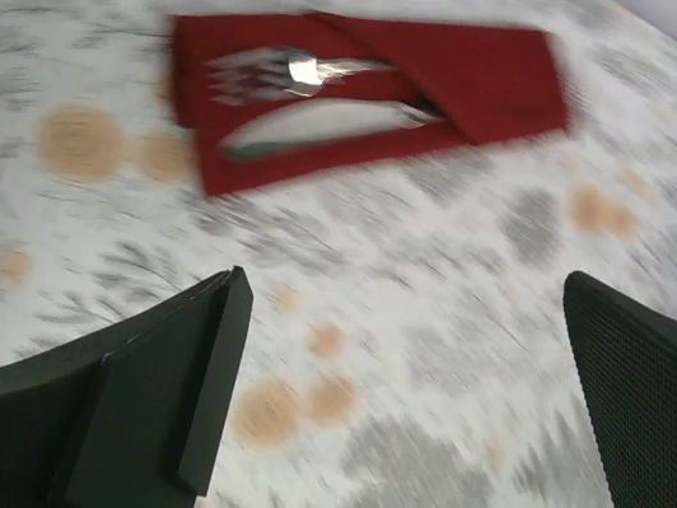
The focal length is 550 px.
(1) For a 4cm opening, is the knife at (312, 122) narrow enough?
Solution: Yep
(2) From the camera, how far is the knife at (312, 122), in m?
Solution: 0.322m
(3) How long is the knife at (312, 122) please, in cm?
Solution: 11.7cm
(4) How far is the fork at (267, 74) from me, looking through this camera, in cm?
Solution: 30.2cm
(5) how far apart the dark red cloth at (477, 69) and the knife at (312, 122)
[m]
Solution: 0.114m
